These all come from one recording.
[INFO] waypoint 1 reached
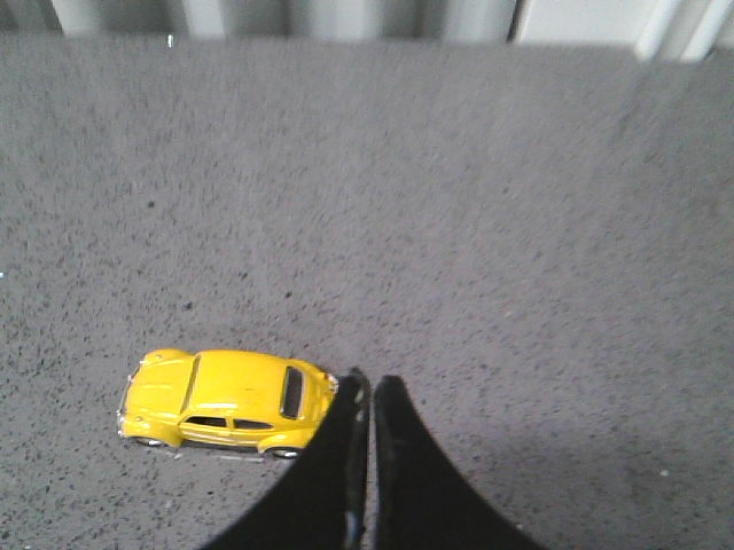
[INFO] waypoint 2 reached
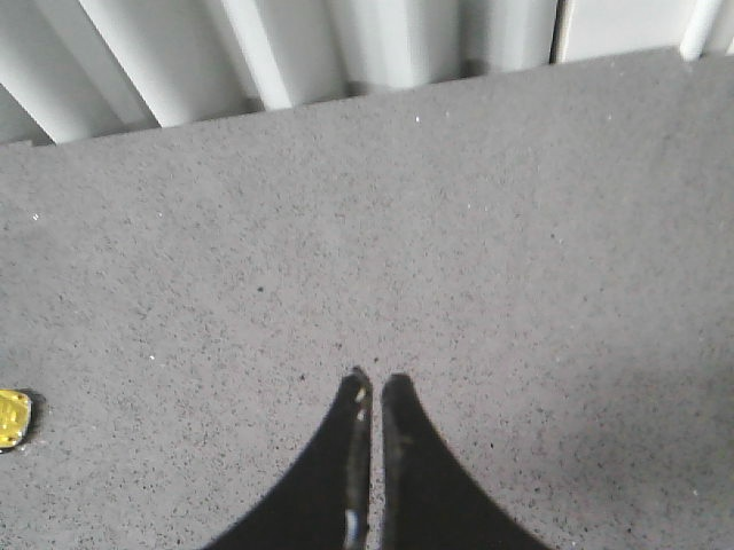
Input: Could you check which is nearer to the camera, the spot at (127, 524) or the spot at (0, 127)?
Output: The nearer one is the spot at (127, 524).
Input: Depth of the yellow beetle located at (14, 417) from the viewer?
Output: It's roughly 44.3cm from the lens.
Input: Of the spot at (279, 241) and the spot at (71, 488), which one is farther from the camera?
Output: The spot at (279, 241) is the more distant one.
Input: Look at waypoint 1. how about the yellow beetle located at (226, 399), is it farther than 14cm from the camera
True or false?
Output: True.
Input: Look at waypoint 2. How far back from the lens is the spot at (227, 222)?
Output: Looks like 53.2cm.
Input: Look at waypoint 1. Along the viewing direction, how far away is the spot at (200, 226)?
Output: It's 38.1cm away.
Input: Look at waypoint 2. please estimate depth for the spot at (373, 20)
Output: About 53.3cm.
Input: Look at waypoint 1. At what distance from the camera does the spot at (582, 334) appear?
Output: 34.6cm, roughly.
